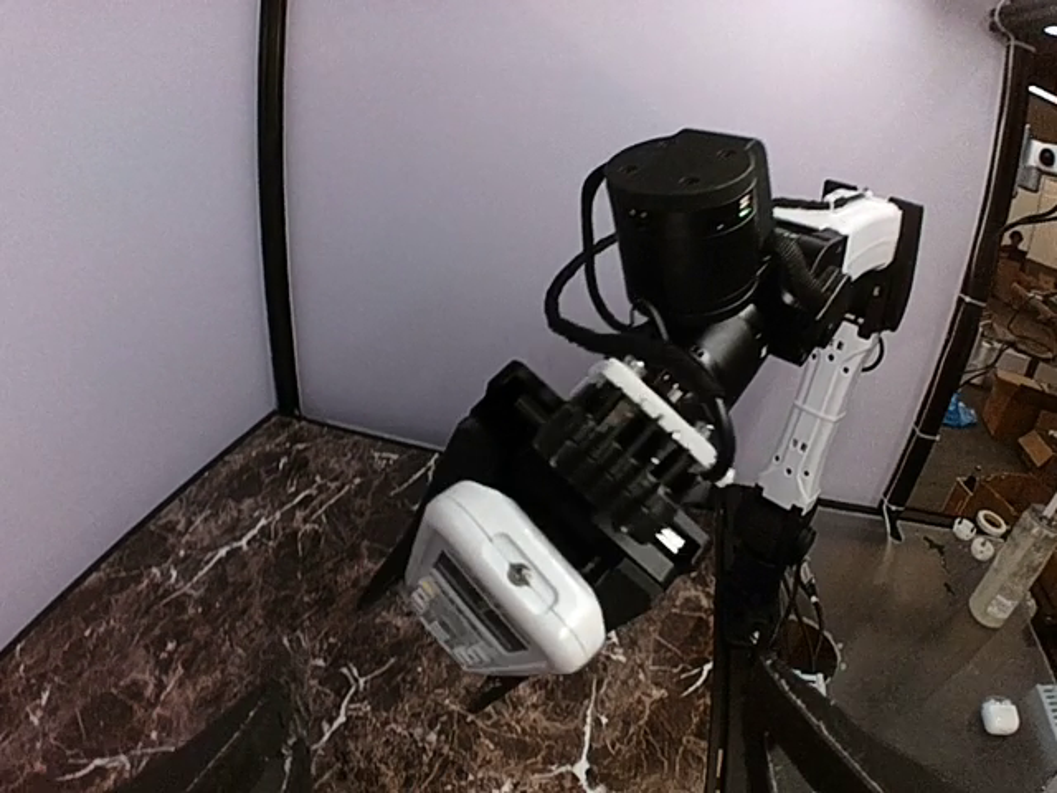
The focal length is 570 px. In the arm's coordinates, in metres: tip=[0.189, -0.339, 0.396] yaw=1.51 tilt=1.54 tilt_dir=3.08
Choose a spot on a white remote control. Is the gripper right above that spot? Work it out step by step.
White remote control: at (504, 579)
Going straight down, the gripper lands: below the image
Offset right in the image ≈ -0.006 m
Offset up in the image ≈ 0.027 m
Image right, in the arm's axes = (cos(yaw), sin(yaw)) = (cos(1.51), sin(1.51)) = (0.061, 0.998)
Image up, in the arm's axes = (-sin(yaw), cos(yaw)) = (-0.998, 0.061)
Move = offset right * image right + offset up * image up = -0.006 * (0.061, 0.998) + 0.027 * (-0.998, 0.061) = (-0.027, -0.004) m
Target = tip + move = (0.189, -0.339) + (-0.027, -0.004) = (0.162, -0.343) m
Length of the move = sqrt((-0.027)^2 + (-0.004)^2) = 0.027 m
Lined up (within 0.02 m)? 0.027 >= 0.02, so no
